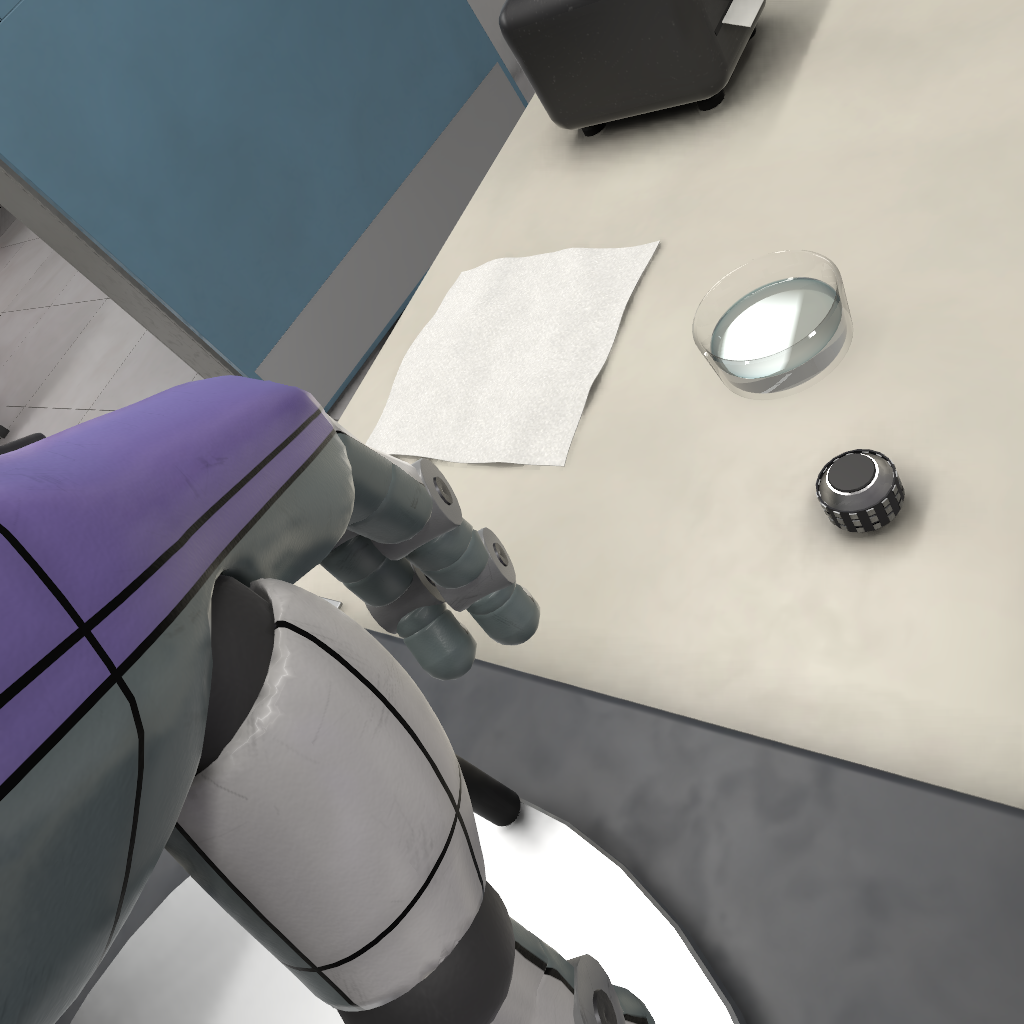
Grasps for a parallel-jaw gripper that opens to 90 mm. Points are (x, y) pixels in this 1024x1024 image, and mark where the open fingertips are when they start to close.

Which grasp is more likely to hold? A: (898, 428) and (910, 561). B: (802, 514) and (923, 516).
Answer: B

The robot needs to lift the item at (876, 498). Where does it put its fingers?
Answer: [[804, 522], [923, 474]]

